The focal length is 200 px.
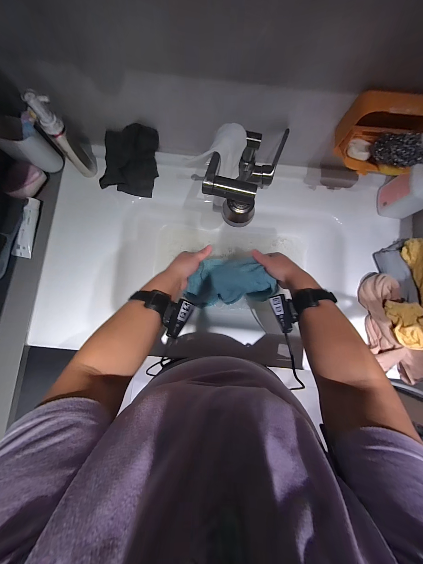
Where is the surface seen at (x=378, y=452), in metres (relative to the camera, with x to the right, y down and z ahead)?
(0.152, 0.154, 0.183)

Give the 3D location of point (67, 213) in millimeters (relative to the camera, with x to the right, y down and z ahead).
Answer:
(-356, -168, 497)

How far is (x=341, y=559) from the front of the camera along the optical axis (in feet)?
0.409

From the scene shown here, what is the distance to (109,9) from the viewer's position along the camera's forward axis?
34.3cm

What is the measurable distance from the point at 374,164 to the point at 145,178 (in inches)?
19.20

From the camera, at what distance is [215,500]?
15.2cm

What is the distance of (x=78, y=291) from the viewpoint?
482mm

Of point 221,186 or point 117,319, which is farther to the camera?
point 117,319

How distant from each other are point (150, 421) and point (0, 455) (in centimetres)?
11.4

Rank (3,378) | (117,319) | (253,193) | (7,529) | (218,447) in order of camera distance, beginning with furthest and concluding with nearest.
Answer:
(3,378), (117,319), (253,193), (218,447), (7,529)

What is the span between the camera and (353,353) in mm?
269

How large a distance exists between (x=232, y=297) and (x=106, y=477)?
1.271 ft

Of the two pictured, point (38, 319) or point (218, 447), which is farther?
point (38, 319)

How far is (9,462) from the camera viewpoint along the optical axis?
15.3 centimetres

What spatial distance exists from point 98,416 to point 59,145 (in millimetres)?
512

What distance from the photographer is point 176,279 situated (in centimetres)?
38.3

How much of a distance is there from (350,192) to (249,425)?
60.1 cm

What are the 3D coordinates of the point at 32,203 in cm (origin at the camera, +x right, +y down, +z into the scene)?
(-41.9, -18.5, 47.3)

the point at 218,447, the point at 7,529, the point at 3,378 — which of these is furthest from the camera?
the point at 3,378

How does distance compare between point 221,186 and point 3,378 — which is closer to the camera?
point 221,186

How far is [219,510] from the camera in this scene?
0.485 feet

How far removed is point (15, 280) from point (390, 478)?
2.261 ft

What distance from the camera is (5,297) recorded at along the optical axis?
464mm
